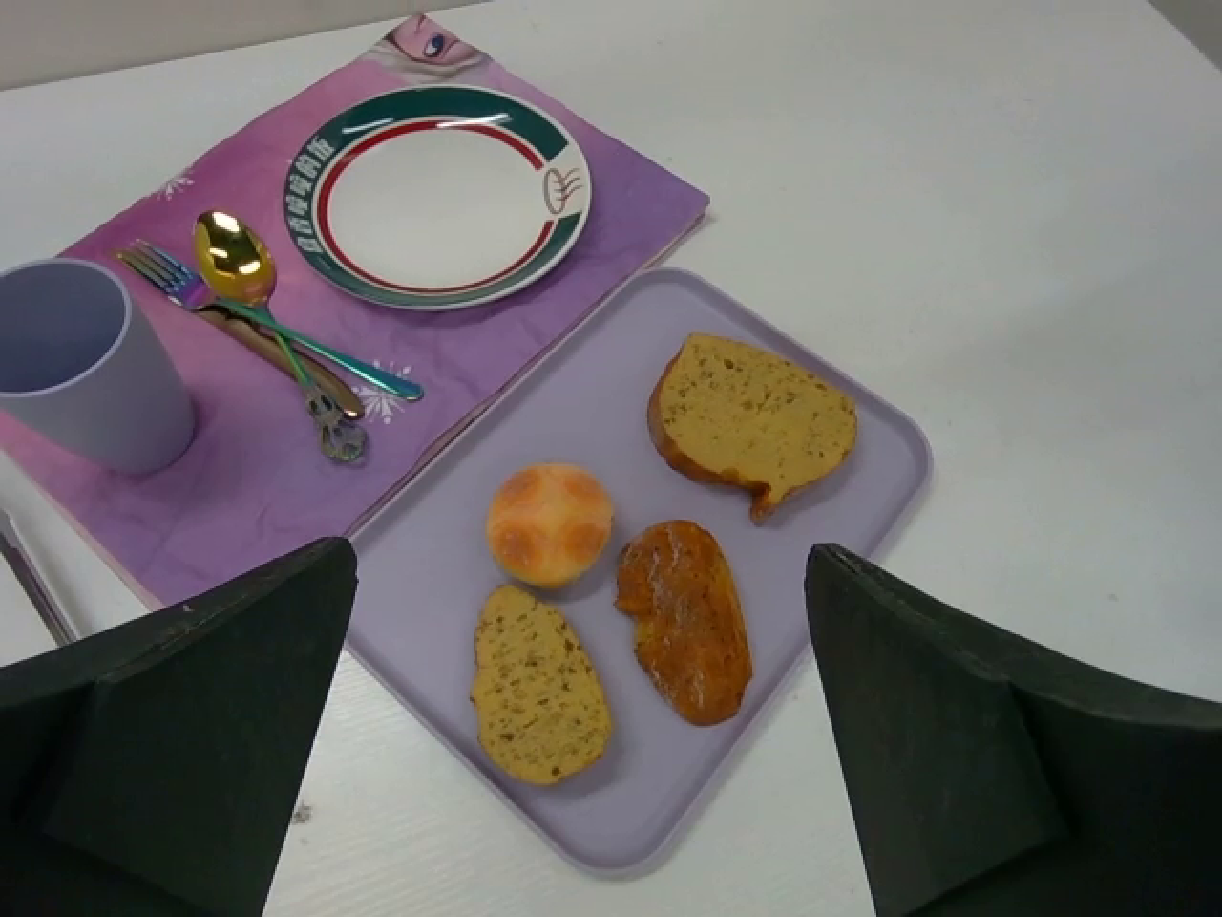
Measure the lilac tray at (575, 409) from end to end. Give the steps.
True size ≈ 30.8 cm
Edge pixels: (462, 760), (775, 331)
Apparent size = √((775 - 462)² + (760 - 331)²) = 531 px
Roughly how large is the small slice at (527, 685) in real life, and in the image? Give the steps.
True size ≈ 9.7 cm
Edge pixels: (489, 596), (567, 776)
Apparent size = √((567 - 489)² + (776 - 596)²) = 196 px
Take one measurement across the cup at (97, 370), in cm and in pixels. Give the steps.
True size ≈ 10.0 cm
Edge pixels: (97, 264), (97, 463)
Apparent size = 463 - 264 = 199 px
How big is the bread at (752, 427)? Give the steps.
True size ≈ 10.9 cm
Edge pixels: (664, 369), (826, 475)
Apparent size = √((826 - 664)² + (475 - 369)²) = 194 px
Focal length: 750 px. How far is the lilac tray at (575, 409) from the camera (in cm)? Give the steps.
Depth = focal length × true size / apparent size = 750 × 30.8 / 531 = 43.5 cm
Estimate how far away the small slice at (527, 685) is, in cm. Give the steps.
Depth = focal length × true size / apparent size = 750 × 9.7 / 196 = 37.1 cm
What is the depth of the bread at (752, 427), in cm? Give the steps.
Depth = focal length × true size / apparent size = 750 × 10.9 / 194 = 42.1 cm
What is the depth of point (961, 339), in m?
0.483
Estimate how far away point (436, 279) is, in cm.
47.1
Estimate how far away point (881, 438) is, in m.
0.446
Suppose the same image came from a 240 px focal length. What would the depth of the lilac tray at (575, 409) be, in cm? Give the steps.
Depth = focal length × true size / apparent size = 240 × 30.8 / 531 = 13.9 cm
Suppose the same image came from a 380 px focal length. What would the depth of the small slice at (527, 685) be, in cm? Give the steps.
Depth = focal length × true size / apparent size = 380 × 9.7 / 196 = 18.8 cm
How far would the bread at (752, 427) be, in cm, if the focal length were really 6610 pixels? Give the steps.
Depth = focal length × true size / apparent size = 6610 × 10.9 / 194 = 371.4 cm
